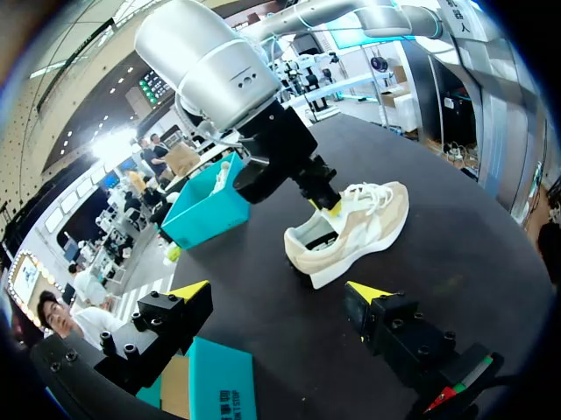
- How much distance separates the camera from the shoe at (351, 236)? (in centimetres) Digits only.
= 28.0
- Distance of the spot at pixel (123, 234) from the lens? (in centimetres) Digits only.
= 391.3
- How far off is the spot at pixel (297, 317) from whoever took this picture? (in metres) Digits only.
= 0.301
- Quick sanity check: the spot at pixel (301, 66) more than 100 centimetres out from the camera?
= Yep
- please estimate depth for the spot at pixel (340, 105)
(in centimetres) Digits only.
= 387.8
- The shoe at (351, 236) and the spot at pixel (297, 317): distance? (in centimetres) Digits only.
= 17.4
